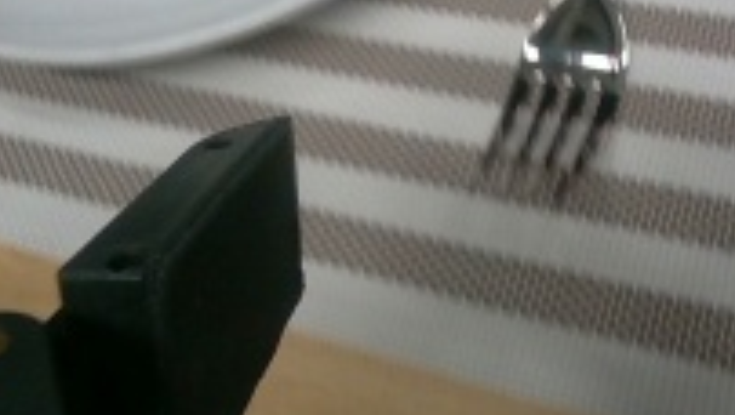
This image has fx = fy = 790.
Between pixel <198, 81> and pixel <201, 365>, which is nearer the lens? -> Pretty sure it's pixel <201, 365>.
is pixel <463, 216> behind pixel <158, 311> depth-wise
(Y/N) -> Y
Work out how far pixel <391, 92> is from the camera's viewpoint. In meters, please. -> 0.186 m or so.
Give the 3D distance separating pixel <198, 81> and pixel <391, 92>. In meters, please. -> Somewhere around 0.051 m.
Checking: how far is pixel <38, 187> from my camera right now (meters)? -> About 0.205 m from the camera.
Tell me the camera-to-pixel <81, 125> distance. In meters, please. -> Looks like 0.209 m.
